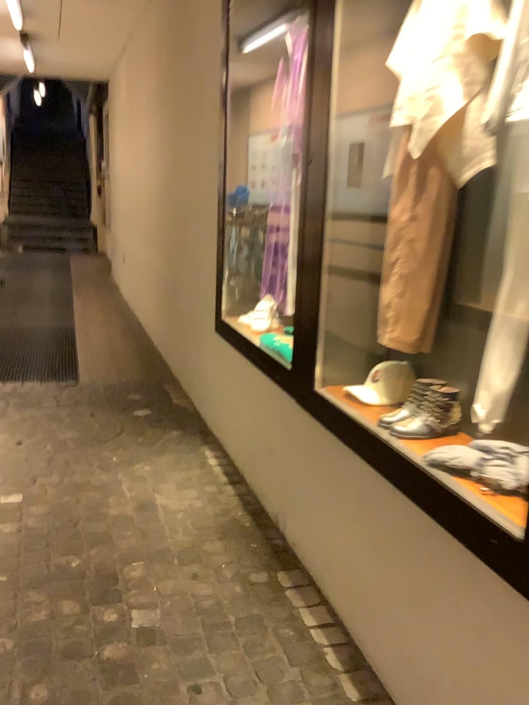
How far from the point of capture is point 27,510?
2.84m

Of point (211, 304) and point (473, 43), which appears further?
point (211, 304)

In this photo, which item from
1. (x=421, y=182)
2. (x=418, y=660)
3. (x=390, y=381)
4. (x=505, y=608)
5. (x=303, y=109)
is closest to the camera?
(x=505, y=608)

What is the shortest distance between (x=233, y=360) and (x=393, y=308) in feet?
4.54

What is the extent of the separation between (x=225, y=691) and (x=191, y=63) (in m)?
3.43

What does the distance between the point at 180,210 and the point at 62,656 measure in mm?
3068

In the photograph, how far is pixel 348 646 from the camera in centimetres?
209

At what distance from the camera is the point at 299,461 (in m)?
2.56

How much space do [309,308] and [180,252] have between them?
2294mm

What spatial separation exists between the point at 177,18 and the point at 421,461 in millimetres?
3818

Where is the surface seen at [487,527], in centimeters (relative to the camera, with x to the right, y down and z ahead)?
(44, 35, 146)

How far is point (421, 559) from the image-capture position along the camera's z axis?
5.66 feet

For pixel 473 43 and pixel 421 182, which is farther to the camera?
pixel 421 182

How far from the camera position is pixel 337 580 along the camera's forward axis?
2215 mm

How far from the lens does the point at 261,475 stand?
3.01m

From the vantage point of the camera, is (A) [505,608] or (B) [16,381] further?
(B) [16,381]

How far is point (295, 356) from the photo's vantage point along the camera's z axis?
252cm

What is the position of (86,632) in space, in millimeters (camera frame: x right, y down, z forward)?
(-500, 787, 2090)

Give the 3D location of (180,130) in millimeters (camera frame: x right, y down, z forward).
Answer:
(-500, -1328, 4493)

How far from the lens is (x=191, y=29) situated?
4263 millimetres

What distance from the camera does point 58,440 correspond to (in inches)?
141

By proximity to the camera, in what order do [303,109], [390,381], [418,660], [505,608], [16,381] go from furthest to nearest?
[16,381] > [303,109] > [390,381] > [418,660] > [505,608]

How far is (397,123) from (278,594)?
4.83ft
